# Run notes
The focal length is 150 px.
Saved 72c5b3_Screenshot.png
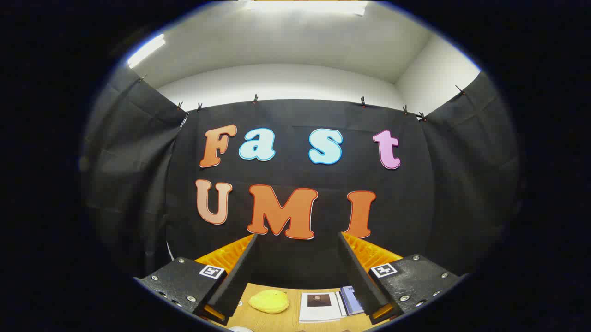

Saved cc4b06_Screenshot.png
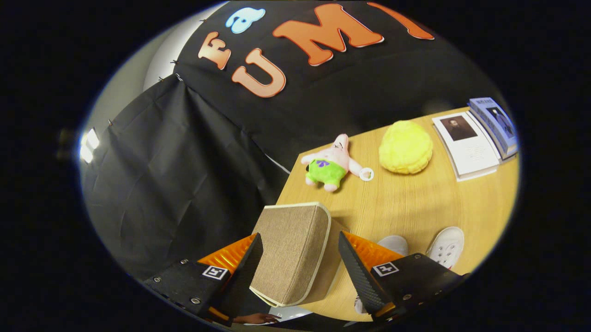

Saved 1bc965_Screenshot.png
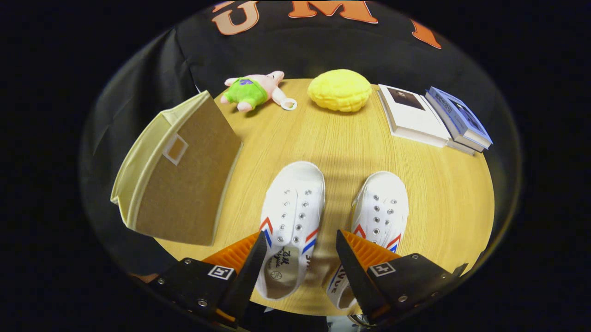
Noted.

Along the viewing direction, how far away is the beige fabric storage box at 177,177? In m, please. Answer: 0.160 m.
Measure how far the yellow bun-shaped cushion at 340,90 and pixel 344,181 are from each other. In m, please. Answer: 0.219 m.
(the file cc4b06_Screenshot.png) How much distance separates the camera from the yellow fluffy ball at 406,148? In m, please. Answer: 0.313 m.
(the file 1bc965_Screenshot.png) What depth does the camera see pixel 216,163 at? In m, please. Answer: 0.252 m.
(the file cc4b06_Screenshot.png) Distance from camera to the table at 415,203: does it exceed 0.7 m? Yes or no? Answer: No.
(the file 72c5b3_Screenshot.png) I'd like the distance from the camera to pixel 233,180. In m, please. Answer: 0.871 m.
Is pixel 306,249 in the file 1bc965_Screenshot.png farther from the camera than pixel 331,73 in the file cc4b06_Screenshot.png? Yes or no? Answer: No.
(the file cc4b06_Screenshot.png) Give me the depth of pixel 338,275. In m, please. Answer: 0.307 m.
